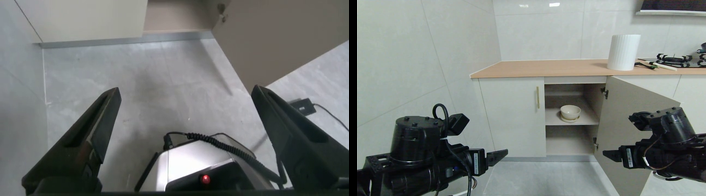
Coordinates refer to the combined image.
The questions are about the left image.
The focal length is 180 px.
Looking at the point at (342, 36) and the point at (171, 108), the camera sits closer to the point at (342, 36).
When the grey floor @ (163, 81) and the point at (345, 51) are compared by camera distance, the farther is the point at (345, 51).
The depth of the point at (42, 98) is 72 cm.
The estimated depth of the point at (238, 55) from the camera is 85 cm.
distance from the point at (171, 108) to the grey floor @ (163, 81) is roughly 15 cm
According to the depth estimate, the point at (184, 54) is 101 cm from the camera.
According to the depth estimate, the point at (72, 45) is 83 cm from the camera.
